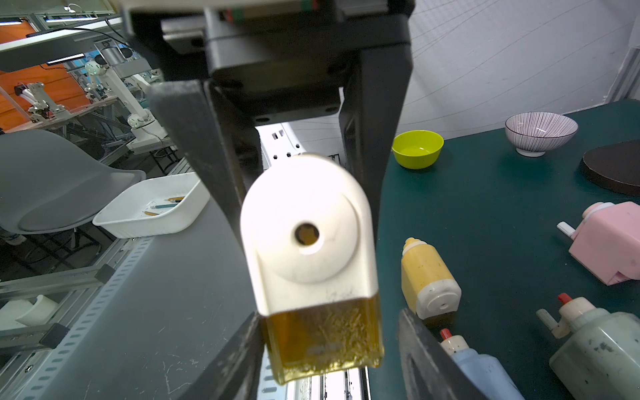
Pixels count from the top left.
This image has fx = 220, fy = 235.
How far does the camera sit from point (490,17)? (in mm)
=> 468 millimeters.
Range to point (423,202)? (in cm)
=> 46.1 centimeters.
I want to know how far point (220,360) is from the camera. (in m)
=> 0.066 meters.
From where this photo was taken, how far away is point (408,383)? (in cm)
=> 8.4 centimeters.
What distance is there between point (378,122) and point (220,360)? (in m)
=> 0.089 meters.
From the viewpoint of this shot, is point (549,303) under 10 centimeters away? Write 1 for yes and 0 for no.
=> 0
